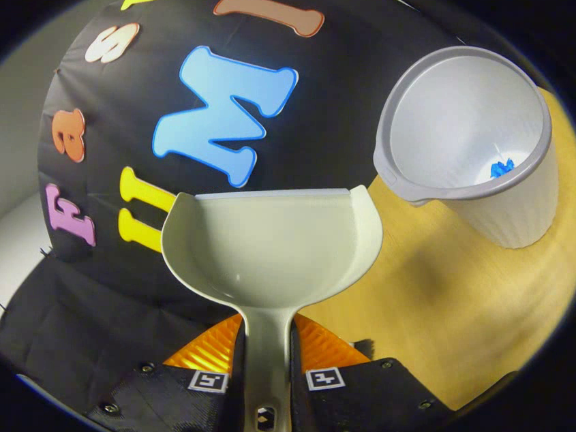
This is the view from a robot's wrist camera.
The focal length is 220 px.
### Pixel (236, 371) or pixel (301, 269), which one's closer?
pixel (236, 371)

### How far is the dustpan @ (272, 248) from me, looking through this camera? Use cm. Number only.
16.8

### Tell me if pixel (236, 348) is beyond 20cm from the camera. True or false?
false

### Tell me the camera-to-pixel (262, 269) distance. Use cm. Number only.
15.9

